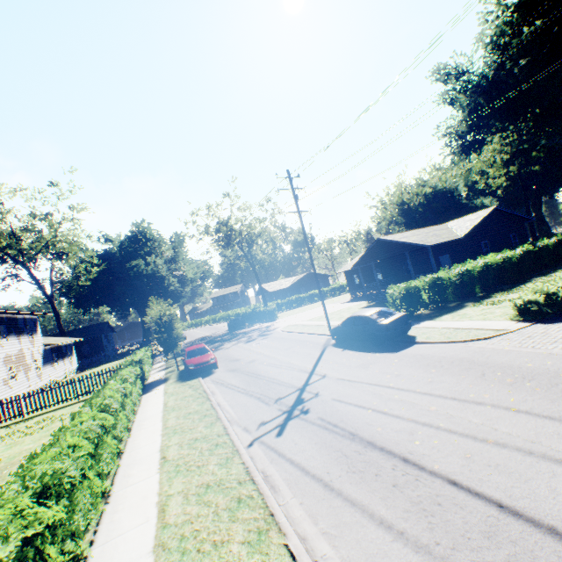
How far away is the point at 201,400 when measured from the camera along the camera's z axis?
12.2 meters

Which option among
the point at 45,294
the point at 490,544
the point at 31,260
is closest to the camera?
the point at 490,544

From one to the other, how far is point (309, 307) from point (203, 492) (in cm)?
4219

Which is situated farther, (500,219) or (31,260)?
(31,260)

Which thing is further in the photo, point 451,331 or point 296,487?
point 451,331

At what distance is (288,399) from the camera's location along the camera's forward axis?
10047 mm

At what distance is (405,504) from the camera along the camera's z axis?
450 cm

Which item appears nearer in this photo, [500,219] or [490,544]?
[490,544]

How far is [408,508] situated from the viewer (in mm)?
4406

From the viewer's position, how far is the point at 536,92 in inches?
1201

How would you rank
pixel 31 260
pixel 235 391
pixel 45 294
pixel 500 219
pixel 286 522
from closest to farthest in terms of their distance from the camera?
pixel 286 522, pixel 235 391, pixel 500 219, pixel 31 260, pixel 45 294

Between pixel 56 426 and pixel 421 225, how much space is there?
64811mm

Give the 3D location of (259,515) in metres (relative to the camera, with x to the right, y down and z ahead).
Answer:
(-0.38, 4.11, 4.93)

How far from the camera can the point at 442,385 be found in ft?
26.4

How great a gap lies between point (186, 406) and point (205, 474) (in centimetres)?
593

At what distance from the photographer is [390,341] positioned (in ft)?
46.5

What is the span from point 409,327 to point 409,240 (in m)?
15.6

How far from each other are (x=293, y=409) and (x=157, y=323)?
14853 mm

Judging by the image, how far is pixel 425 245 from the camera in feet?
80.3

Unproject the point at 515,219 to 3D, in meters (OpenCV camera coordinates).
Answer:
(25.26, -6.68, 30.33)

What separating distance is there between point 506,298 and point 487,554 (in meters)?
17.6

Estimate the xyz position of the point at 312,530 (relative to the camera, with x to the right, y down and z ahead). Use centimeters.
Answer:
(50, 398, 448)

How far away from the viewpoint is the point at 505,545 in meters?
3.53
